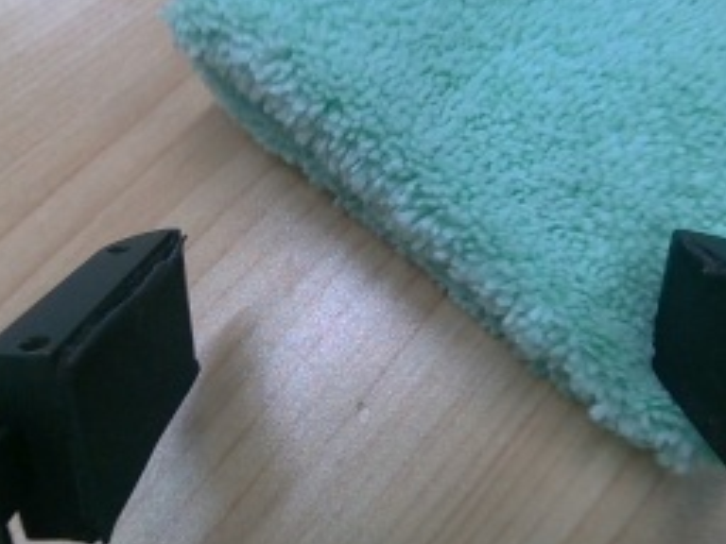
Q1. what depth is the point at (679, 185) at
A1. Around 10.4 centimeters

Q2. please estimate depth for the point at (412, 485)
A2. Around 10.2 centimeters

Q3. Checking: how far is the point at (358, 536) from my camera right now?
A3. Around 10.0 centimeters

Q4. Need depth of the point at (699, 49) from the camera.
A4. Around 11.7 centimeters

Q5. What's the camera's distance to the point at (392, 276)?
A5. Around 11.6 centimeters

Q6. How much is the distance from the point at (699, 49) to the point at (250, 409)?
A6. Around 10.8 centimeters

